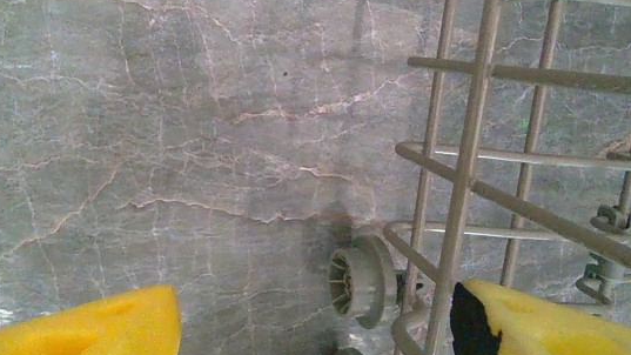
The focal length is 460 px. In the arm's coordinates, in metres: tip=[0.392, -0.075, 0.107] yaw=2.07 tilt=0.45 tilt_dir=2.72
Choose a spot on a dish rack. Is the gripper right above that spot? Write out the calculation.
Dish rack: pixel (369, 292)
Spot straight below the gripper: (229, 185)
Gap right in the image ≈ 0.042 m
Gap up in the image ≈ -0.036 m
Image right, in the arm's axes = (cos(yaw), sin(yaw)) = (cos(2.07), sin(2.07)) = (-0.479, 0.878)
Image up, in the arm's axes = (-sin(yaw), cos(yaw)) = (-0.878, -0.479)
Move = gap right * image right + gap up * image up = 0.042 * (-0.479, 0.878) + (-0.036) * (-0.878, -0.479) = (0.011, 0.054) m
New position = tip + move = (0.392, -0.075) + (0.011, 0.054) = (0.403, -0.021) m
Length of the move = sqrt(0.011^2 + 0.054^2) = 0.055 m
Lined up (within 0.02 m)? 0.055 >= 0.02, so no
